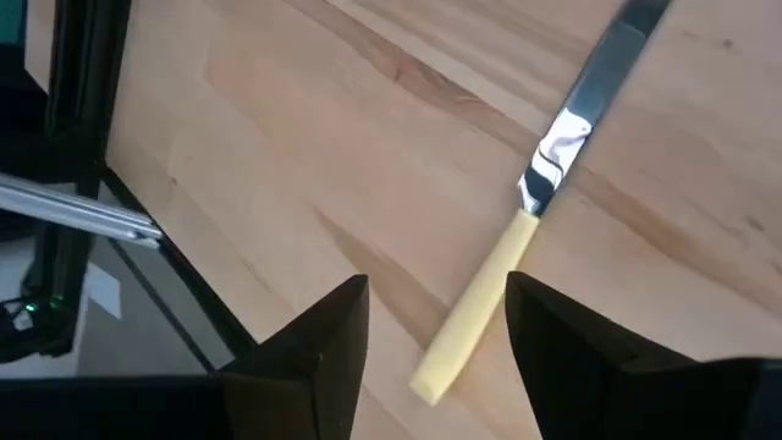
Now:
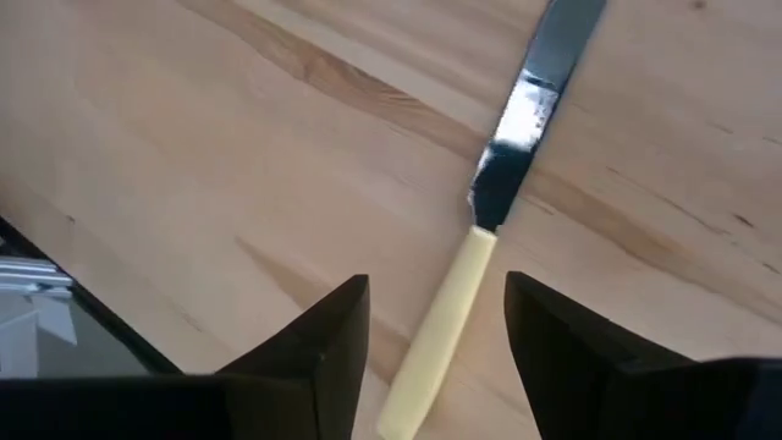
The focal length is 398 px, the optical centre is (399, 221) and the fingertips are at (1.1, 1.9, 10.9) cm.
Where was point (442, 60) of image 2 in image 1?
[511, 72]
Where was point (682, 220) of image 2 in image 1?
[700, 219]
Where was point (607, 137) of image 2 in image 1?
[642, 144]
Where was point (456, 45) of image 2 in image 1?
[523, 62]
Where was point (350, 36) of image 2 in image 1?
[437, 47]
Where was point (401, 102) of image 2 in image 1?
[472, 103]
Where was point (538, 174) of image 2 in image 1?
[580, 170]
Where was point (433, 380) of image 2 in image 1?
[462, 351]
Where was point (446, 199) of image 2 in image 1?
[499, 187]
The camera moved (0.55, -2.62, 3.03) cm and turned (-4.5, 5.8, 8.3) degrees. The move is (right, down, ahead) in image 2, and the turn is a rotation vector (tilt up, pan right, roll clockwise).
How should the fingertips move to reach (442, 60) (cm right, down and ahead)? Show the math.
Match in image 1: (511, 72)
Lens distortion: small
Corrected for the turn = (511, 72) rotated by (4.5, -5.8, -8.3) degrees = (447, 27)
Disparity in y = 27 − 60 = -33 px
Pixels from centre = 27 − 221 = -194 px
Depth = (focal length × move down − pixels from centre × move ahead) ÷ disparity = (398 × (-2.62) − (-194) × 3.03) ÷ (-33) = (-1042.76 − (-587.82)) ÷ (-33) = -454.94 ÷ (-33) = 13.8 cm
Right of the camera = (x − centre x) × depth ÷ focal length = (442 − 399) × 13.8 ÷ 398 = 1.5 cm
Down from the camera = (y − centre y) × depth ÷ focal length = (60 − 221) × 13.8 ÷ 398 = -5.6 cm
Offset = (right, down, depth) − fingertips = (1.5, -5.6, 13.8) − (1.1, 1.9, 10.9) = (0.4, -7.5, 2.9) cm
Between the fingers? no
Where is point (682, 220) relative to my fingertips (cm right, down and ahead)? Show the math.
Match in image 1: (700, 219)
Lens distortion: small
Corrected for the turn = (700, 219) rotated by (4.5, -5.8, -8.3) degrees = (638, 151)
Disparity in y = 151 − 220 = -69 px
Pixels from centre = 151 − 221 = -70 px
Depth = (focal length × move down − pixels from centre × move ahead) ÷ disparity = (398 × (-2.62) − (-70) × 3.03) ÷ (-69) = (-1042.76 − (-212.1)) ÷ (-69) = -830.66 ÷ (-69) = 12.0 cm
Right of the camera = (x − centre x) × depth ÷ focal length = (682 − 399) × 12.0 ÷ 398 = 8.5 cm
Down from the camera = (y − centre y) × depth ÷ focal length = (220 − 221) × 12.0 ÷ 398 = 0.0 cm
Offset = (right, down, depth) − fingertips = (8.5, 0.0, 12.0) − (1.1, 1.9, 10.9) = (7.4, -1.9, 1.1) cm
Between the fingers? no
